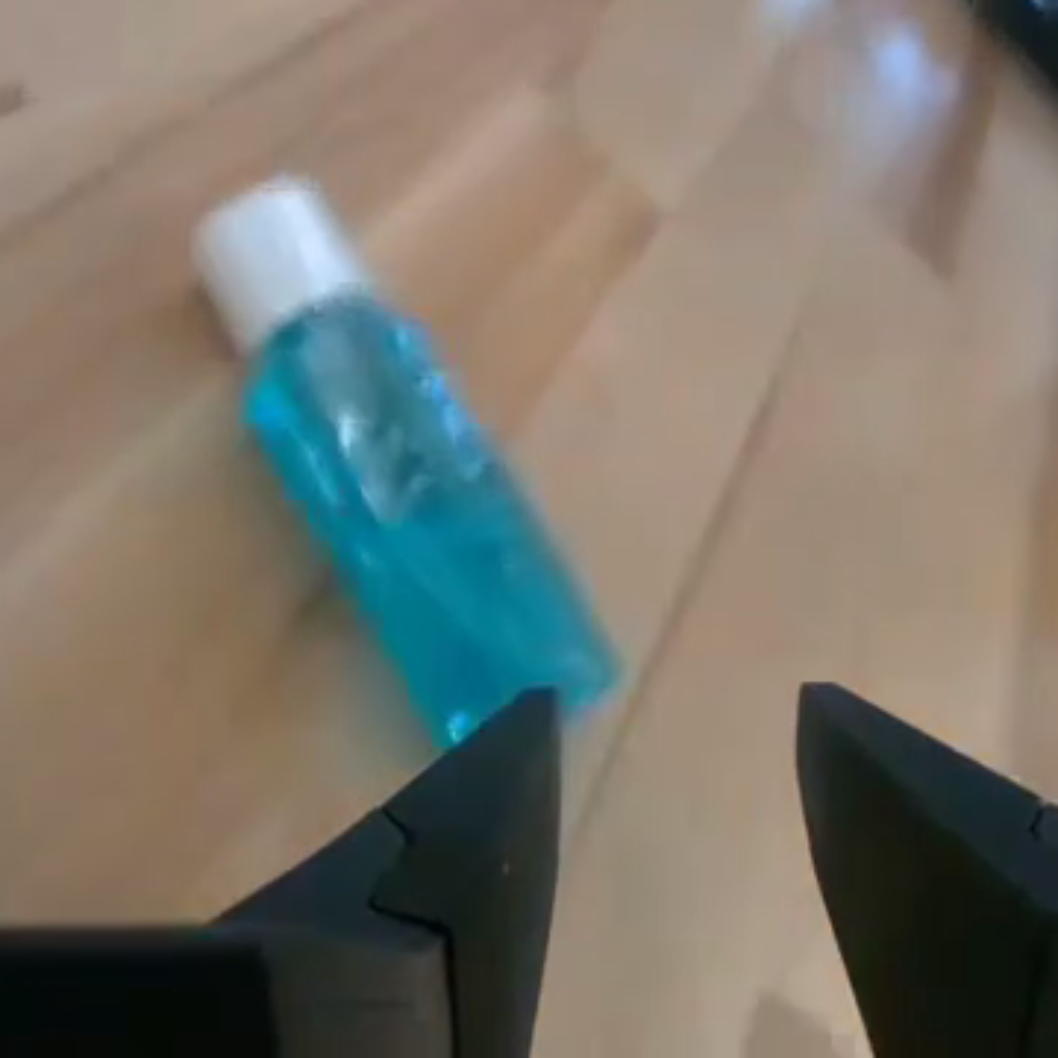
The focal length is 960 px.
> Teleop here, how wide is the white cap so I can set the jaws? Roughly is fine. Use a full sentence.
The white cap has a width of 0.02 metres.
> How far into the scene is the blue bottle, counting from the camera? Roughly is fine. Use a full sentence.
The distance from the camera to the blue bottle is 0.13 metres.
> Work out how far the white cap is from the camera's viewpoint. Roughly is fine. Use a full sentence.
The camera sees the white cap at a depth of 0.14 metres.
